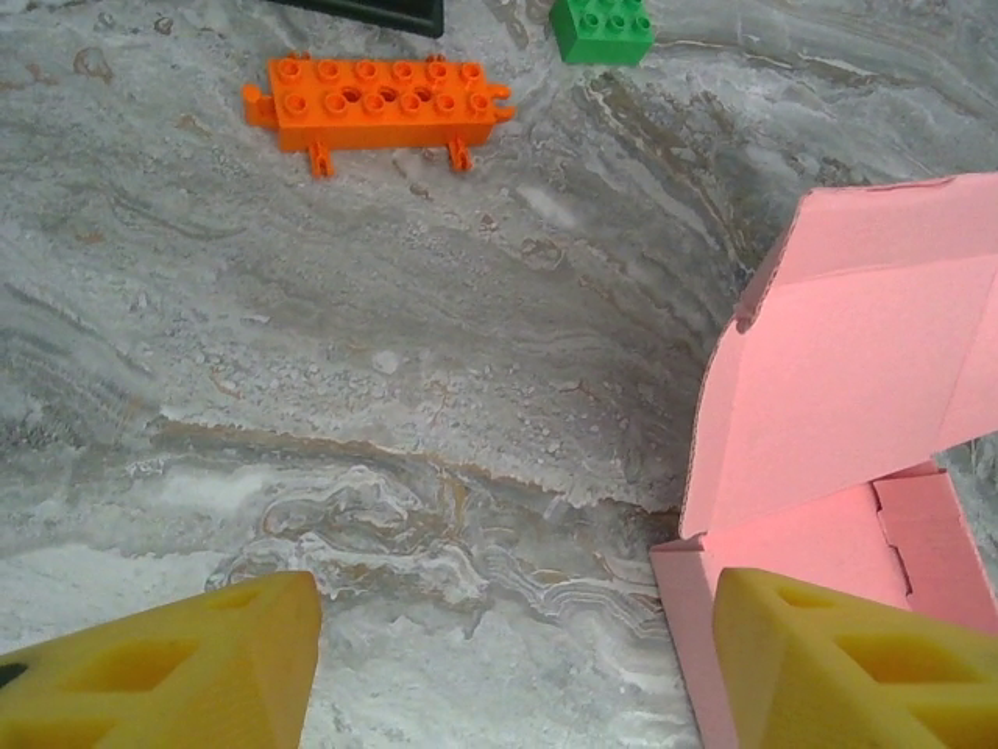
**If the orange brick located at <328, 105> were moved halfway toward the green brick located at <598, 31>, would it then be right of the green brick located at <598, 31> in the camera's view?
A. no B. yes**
A

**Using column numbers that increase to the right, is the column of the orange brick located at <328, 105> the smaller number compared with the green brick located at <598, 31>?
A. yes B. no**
A

